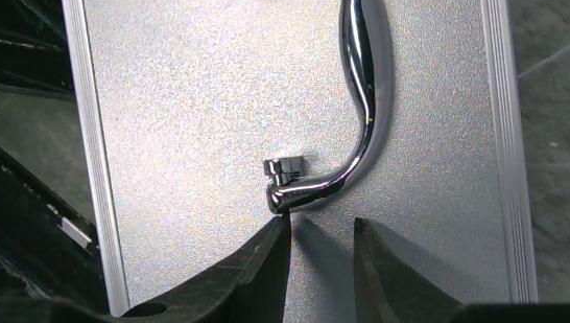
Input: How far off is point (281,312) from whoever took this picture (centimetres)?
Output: 12.7 centimetres
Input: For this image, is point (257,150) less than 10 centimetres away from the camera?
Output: no
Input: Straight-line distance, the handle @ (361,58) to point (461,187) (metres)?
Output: 0.052 metres
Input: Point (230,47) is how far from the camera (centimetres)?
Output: 15.6 centimetres
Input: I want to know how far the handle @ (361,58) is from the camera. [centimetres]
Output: 13.8 centimetres
